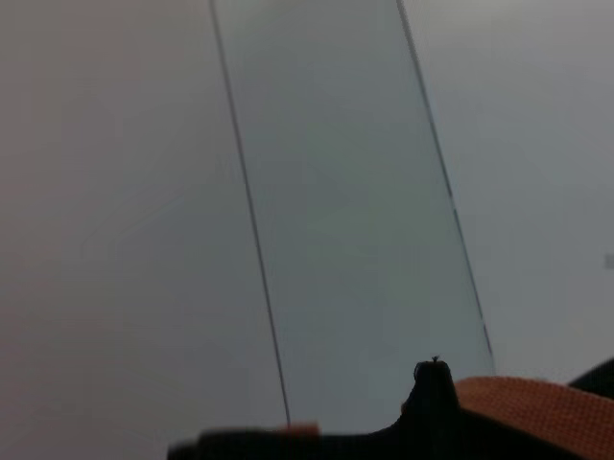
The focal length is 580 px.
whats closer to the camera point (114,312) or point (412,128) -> That's point (114,312).
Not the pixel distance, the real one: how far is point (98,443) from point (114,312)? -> Estimated: 114 millimeters.
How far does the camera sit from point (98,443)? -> Point (98,443) sits about 514 millimeters away.
